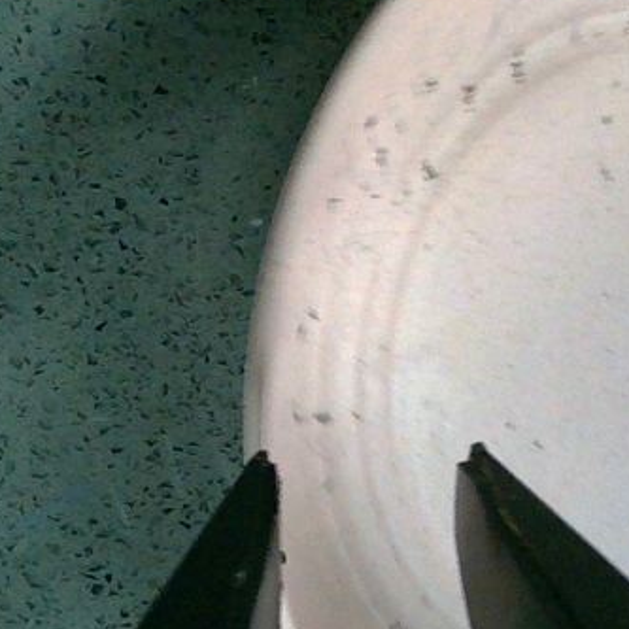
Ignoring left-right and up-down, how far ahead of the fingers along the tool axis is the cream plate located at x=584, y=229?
About 8.4 cm.
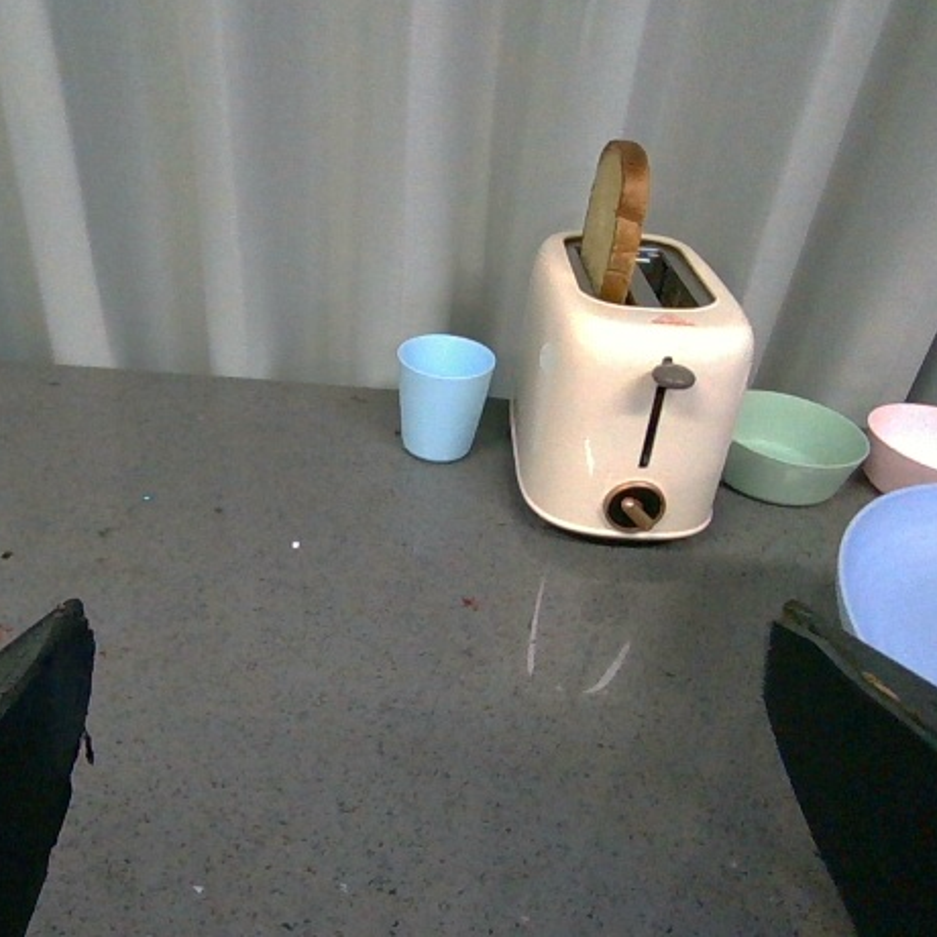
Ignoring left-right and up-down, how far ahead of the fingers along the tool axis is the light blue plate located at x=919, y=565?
About 26.0 cm.
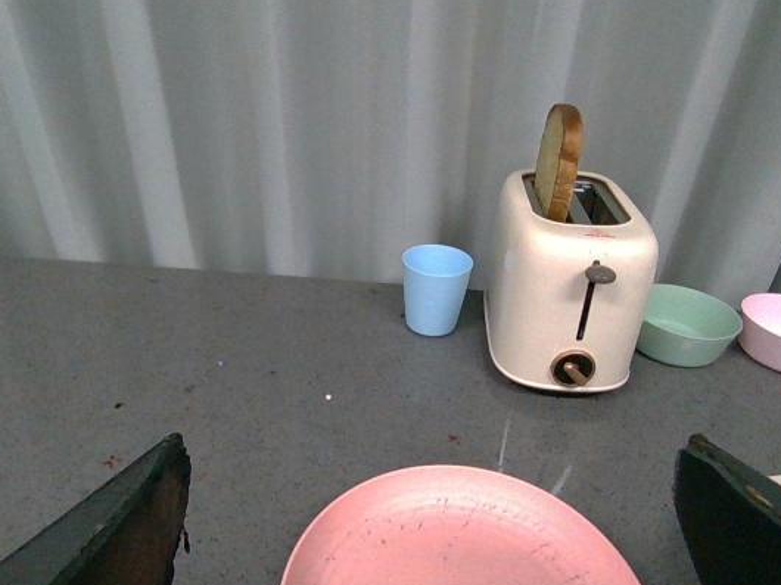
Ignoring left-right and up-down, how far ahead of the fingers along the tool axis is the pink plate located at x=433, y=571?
About 19.1 cm.
